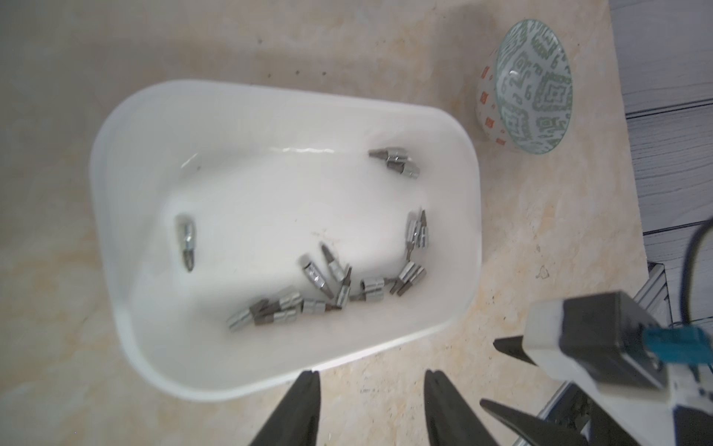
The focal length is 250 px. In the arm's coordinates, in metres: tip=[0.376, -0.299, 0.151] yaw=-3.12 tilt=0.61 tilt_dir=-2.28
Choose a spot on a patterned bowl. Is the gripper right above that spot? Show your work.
Patterned bowl: pixel (523, 112)
Where the gripper would land: (298, 289)
Offset right in the picture ≈ 0.249 m
Offset up in the picture ≈ 0.170 m
Picture right, in the arm's axes = (cos(yaw), sin(yaw)) = (cos(-3.12), sin(-3.12)) = (-1.000, -0.022)
Picture up, in the arm's axes = (-sin(yaw), cos(yaw)) = (0.022, -1.000)
Move = offset right × picture right + offset up × picture up = 0.249 × (-1.000, -0.022) + 0.170 × (0.022, -1.000) = (-0.245, -0.175) m
New position = tip + move = (0.376, -0.299) + (-0.245, -0.175) = (0.131, -0.474) m
Distance to move = √((-0.245)² + (-0.175)²) = 0.301 m
Lined up (within 0.02 m)? 0.301 ≥ 0.02, so no
